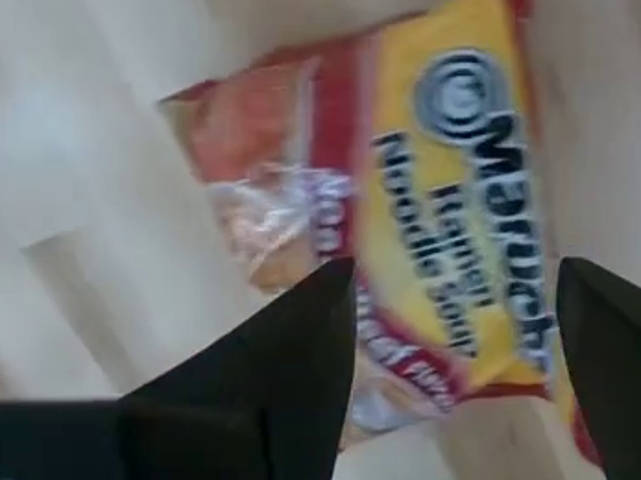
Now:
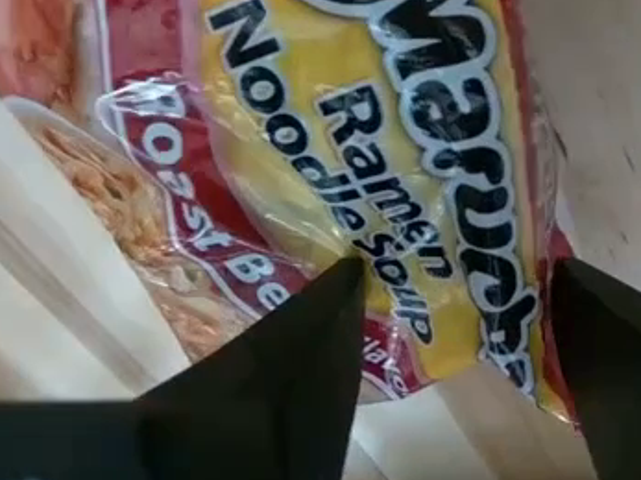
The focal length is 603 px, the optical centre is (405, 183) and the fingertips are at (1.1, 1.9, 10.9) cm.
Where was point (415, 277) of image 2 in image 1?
[467, 311]
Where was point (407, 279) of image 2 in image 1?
[461, 314]
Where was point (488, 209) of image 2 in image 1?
[525, 256]
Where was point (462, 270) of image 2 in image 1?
[504, 298]
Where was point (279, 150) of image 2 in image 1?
[399, 220]
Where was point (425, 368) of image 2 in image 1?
[471, 377]
